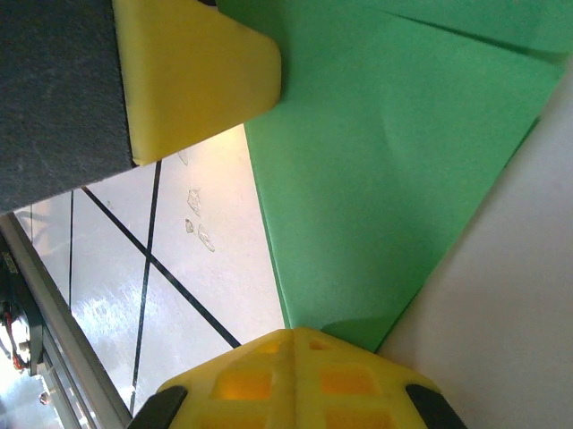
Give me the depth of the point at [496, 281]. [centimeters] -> Somewhere near 6.2 centimeters.
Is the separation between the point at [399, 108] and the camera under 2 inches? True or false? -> False.
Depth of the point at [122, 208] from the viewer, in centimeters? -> Roughly 16.8 centimeters from the viewpoint.
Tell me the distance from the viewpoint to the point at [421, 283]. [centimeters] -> The point at [421, 283] sits about 7.1 centimeters away.
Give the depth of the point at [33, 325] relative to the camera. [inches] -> Roughly 12.0 inches from the viewpoint.
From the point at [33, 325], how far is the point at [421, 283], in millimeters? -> Roughly 351 millimeters in a straight line.
